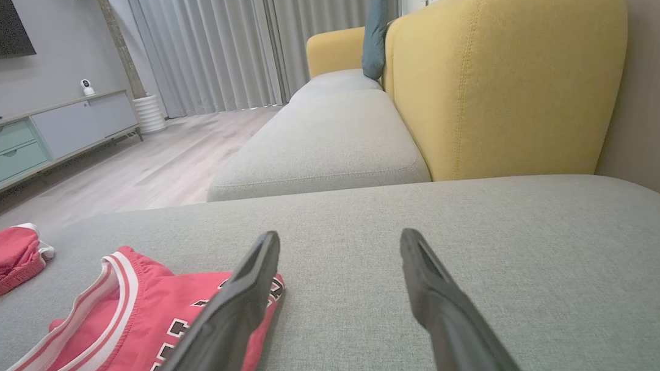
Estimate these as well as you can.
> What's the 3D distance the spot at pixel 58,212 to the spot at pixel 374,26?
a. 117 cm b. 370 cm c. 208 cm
c
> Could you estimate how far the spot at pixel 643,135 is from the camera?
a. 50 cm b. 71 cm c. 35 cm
a
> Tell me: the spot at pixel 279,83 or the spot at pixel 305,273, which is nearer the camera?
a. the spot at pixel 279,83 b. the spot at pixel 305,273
b
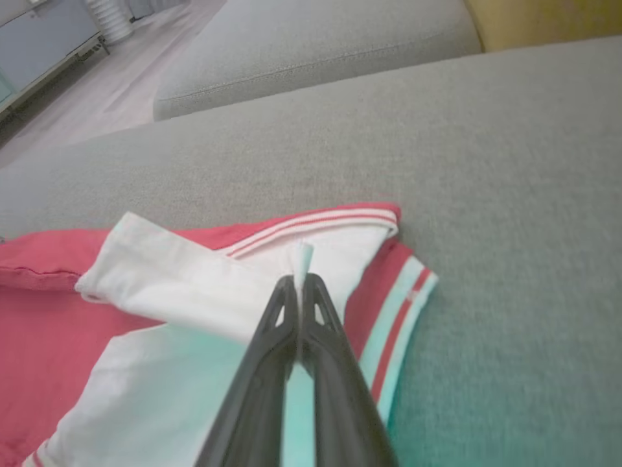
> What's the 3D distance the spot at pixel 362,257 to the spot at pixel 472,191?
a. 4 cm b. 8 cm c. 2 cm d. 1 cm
b
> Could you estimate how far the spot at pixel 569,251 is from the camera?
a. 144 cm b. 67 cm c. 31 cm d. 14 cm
d
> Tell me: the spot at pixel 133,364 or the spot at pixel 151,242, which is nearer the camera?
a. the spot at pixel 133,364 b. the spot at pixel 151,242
a
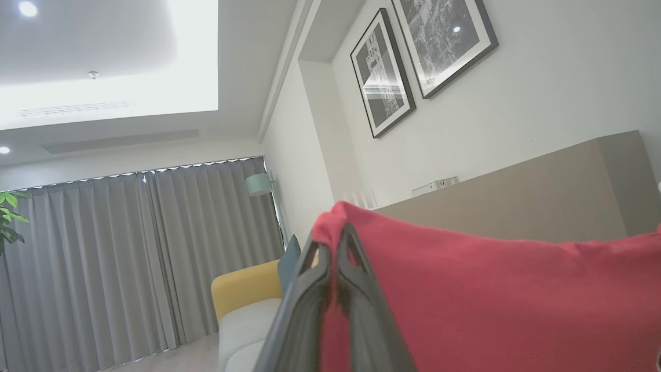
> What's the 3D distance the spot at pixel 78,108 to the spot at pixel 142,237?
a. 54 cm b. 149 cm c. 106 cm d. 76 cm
b
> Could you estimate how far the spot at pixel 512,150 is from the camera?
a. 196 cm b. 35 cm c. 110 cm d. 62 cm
c
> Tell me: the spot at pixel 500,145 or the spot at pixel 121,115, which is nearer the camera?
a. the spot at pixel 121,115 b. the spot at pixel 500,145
b
